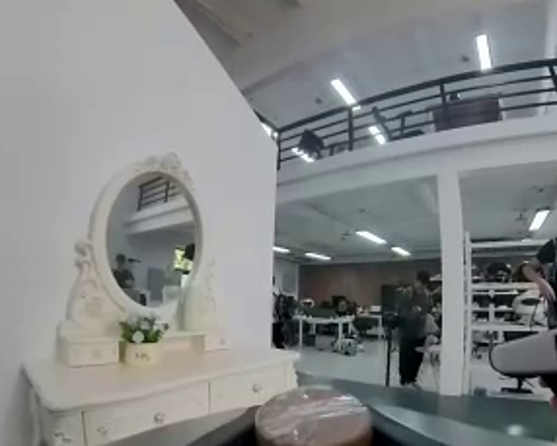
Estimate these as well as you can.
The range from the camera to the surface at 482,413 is 185.7 centimetres.
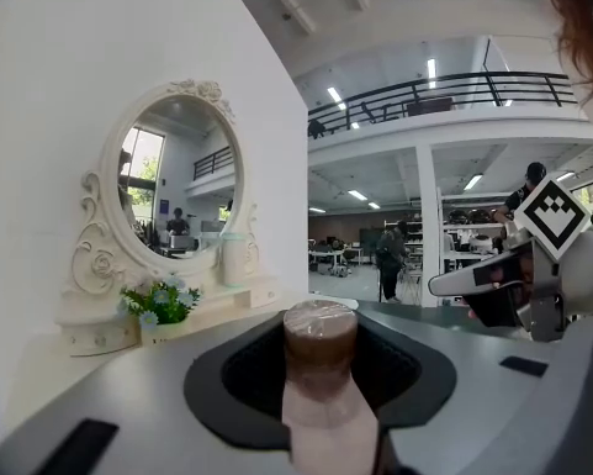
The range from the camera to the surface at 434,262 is 216.1 centimetres.
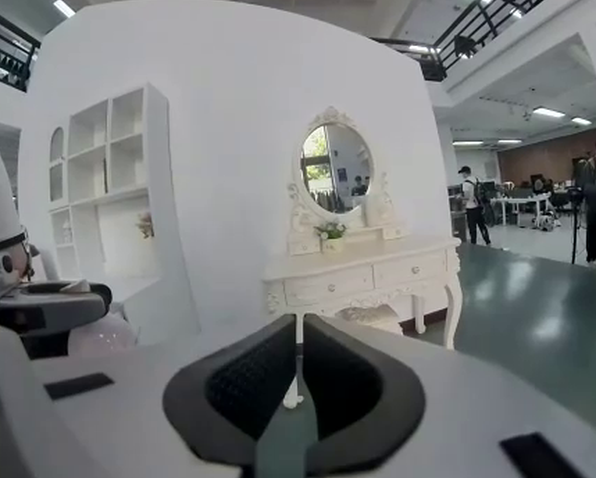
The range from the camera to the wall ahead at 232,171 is 120.6 centimetres.
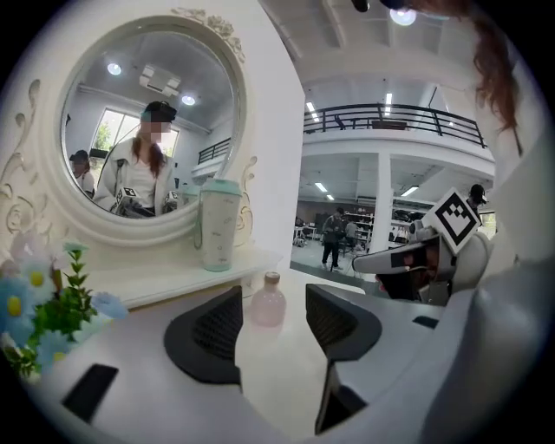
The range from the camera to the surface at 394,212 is 198.5 centimetres.
